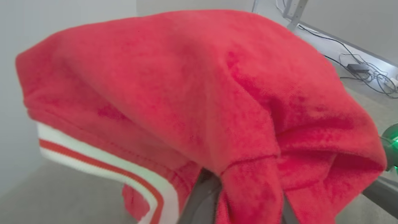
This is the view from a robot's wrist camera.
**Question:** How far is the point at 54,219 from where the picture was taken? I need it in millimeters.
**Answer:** About 257 millimeters

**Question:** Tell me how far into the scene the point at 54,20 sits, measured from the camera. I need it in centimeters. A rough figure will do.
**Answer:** About 42 centimeters

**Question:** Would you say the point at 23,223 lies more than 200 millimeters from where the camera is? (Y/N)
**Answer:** Y

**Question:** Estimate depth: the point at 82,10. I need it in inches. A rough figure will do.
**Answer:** About 18 inches

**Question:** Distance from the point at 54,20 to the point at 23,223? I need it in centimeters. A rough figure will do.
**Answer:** About 31 centimeters

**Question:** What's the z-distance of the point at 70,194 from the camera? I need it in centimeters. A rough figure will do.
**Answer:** About 28 centimeters

